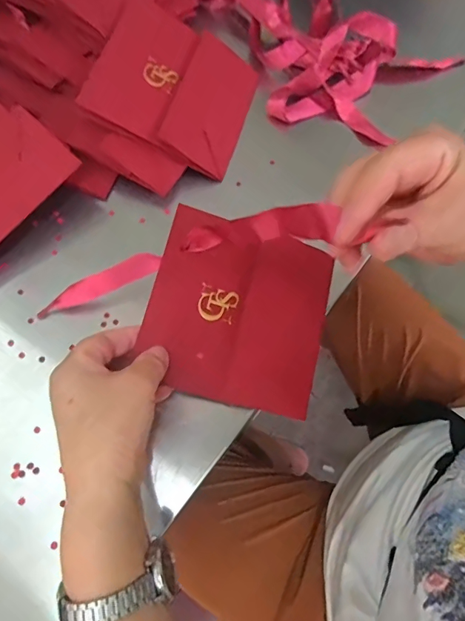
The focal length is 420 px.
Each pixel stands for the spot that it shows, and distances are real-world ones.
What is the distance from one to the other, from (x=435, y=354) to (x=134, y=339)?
35.1 cm

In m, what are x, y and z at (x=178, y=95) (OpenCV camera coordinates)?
(-0.051, -0.204, 0.398)

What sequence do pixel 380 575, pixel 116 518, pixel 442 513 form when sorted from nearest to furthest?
1. pixel 116 518
2. pixel 442 513
3. pixel 380 575

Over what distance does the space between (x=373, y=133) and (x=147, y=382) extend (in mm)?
331

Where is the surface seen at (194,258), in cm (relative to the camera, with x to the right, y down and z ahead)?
(-3.0, -4.0, 32.8)

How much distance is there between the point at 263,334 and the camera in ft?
1.096

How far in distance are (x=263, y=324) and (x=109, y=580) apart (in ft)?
0.642

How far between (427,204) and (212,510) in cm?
37.5

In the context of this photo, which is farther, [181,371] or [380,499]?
[380,499]

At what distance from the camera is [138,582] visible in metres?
0.217

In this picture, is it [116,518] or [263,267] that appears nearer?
[116,518]

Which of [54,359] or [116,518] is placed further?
[54,359]

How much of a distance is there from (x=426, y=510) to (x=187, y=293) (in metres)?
0.228

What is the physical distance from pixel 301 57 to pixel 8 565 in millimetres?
511

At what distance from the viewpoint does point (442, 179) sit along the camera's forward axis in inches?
8.12

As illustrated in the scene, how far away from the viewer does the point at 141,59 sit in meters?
0.391

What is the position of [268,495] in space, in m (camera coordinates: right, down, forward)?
(0.039, 0.203, 0.463)

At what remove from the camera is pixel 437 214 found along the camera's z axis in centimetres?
20.8

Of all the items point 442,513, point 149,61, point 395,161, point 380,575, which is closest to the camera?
point 395,161

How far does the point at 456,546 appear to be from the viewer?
25.1cm

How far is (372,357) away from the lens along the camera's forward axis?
0.510 m

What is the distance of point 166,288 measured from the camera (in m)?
0.322

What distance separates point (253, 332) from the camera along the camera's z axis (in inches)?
13.09
